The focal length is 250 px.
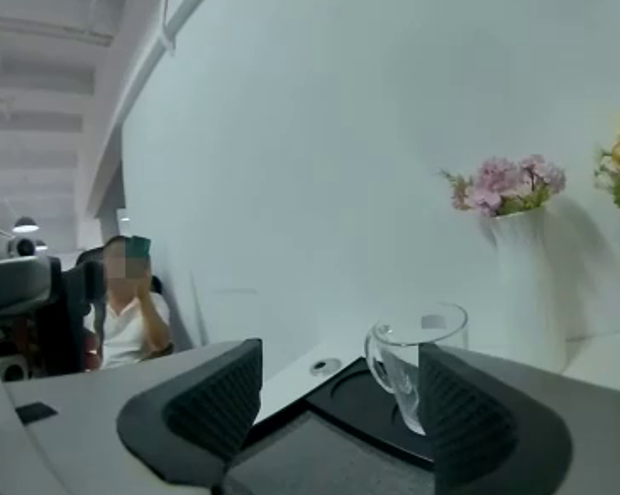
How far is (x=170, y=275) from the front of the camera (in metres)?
1.24

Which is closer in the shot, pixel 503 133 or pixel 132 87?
pixel 503 133

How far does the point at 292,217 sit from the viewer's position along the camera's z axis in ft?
2.07

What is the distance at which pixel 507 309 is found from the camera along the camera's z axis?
296mm

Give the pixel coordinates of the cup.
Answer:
(410, 358)

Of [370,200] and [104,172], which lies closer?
[370,200]

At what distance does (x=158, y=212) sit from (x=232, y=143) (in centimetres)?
74.8

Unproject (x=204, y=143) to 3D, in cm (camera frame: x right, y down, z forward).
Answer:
(-39.0, -36.5, 85.2)

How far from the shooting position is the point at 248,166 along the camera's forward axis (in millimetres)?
711

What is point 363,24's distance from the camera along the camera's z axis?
416mm

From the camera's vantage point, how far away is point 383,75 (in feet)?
1.37

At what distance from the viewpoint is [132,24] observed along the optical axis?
51.56 inches

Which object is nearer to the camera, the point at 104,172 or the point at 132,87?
the point at 132,87

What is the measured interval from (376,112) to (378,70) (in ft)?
0.30

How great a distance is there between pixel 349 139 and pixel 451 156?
212 mm

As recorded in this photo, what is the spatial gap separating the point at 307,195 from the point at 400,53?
14.45 inches

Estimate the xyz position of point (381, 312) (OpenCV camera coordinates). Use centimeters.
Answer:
(14.7, 13.9, 51.8)

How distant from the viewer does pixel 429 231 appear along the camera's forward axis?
0.42 m
